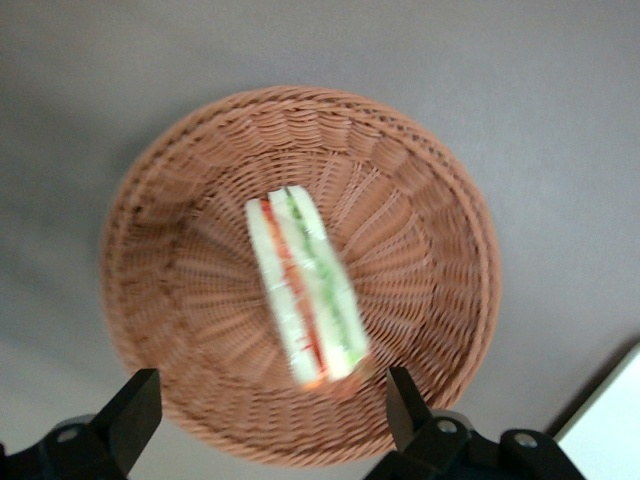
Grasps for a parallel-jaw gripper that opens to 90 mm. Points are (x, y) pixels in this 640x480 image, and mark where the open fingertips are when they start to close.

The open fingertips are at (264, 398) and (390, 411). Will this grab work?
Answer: No

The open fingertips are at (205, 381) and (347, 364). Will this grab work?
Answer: No

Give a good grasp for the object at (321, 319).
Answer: [[285, 368], [379, 311]]

